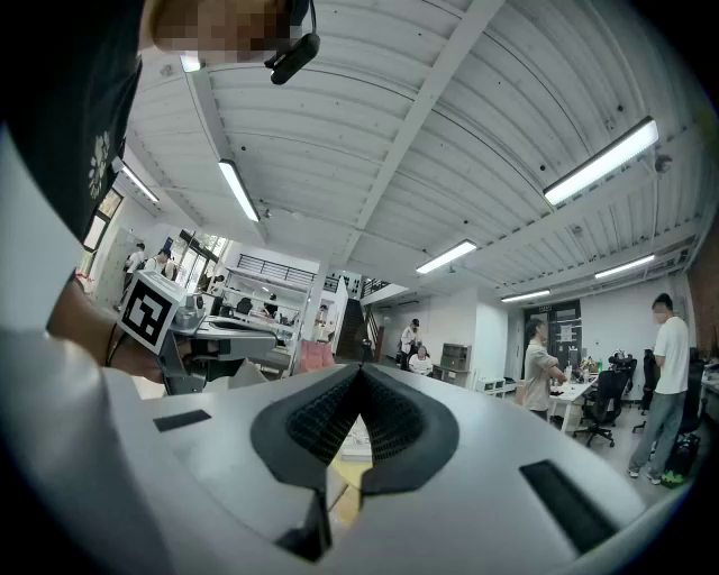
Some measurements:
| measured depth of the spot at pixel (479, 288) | 381 centimetres |
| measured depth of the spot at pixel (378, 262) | 407 centimetres |
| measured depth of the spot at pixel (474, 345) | 345 centimetres |
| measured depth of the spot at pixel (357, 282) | 632 centimetres |
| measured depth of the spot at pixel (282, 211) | 275 centimetres |
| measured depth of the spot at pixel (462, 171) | 142 centimetres |
